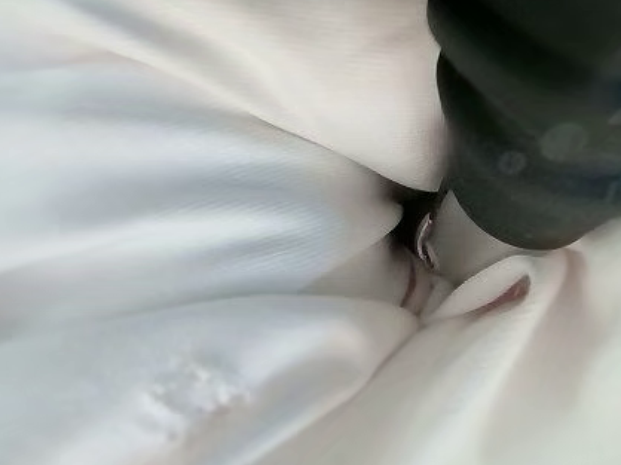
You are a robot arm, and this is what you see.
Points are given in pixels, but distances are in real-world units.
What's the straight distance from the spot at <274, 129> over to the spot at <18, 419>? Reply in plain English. The distance from the spot at <274, 129> to the spot at <18, 419> is 0.08 metres.
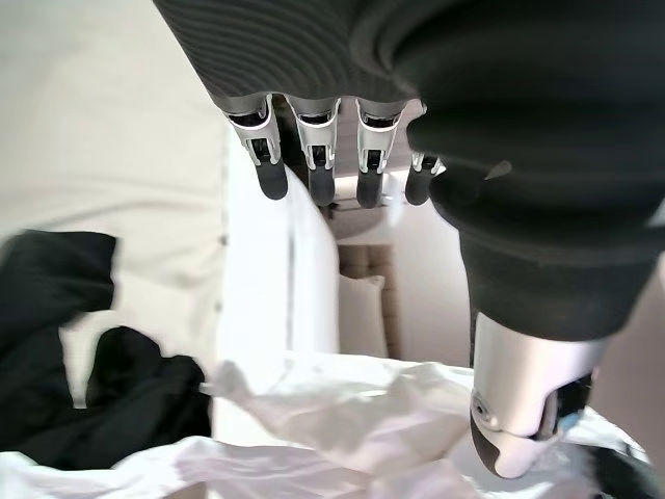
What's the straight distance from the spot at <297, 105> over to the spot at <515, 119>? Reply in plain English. The distance from the spot at <297, 105> to the spot at <515, 119> is 0.10 metres.
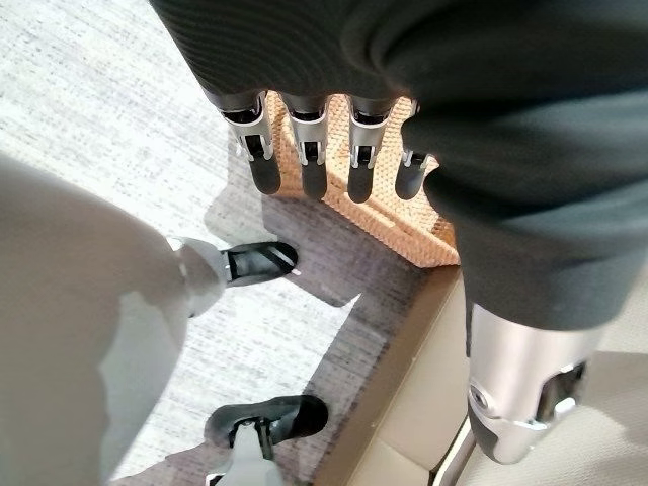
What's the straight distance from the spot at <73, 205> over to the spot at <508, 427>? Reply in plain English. The distance from the spot at <73, 205> to the spot at <508, 427> is 0.19 metres.
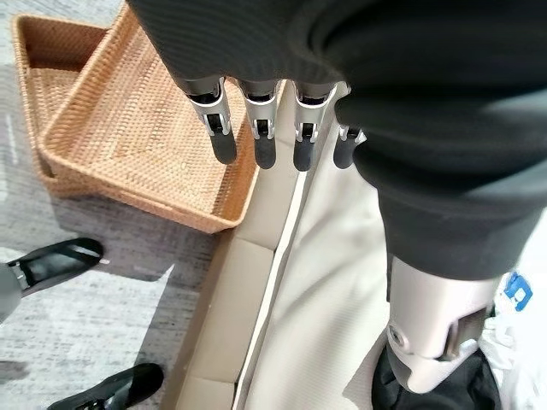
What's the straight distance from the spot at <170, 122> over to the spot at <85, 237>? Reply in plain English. The distance from the spot at <170, 122> to the spot at <85, 237> is 0.27 metres.
